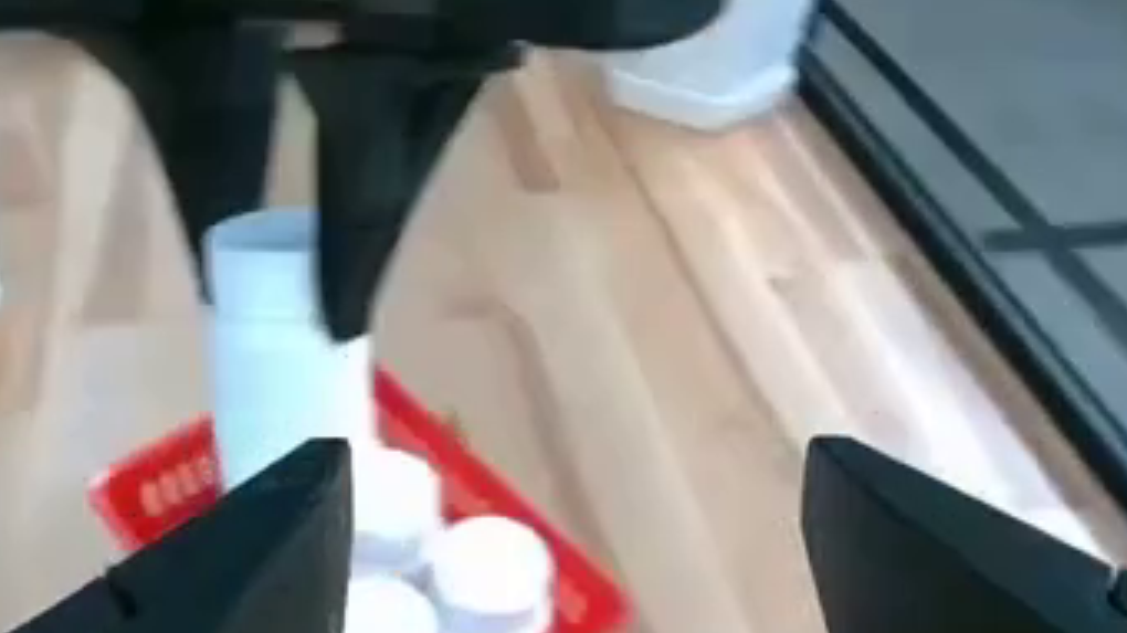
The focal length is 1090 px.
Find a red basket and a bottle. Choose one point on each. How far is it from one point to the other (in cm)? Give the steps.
Red basket: pixel (157, 488), depth ~ 37.5 cm
Bottle: pixel (488, 565), depth ~ 33.2 cm
Gap in the image plane ~ 11.7 cm
Depth gap = 37.5 - 33.2 = 4.3 cm
Straight-line distance = sqrt(gap in the image plane**2 + depth gap**2) = sqrt(11.7**2 + 4.3**2) = 12.5 cm
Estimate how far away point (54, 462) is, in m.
0.434
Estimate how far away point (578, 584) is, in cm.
35.0
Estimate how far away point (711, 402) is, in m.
0.493
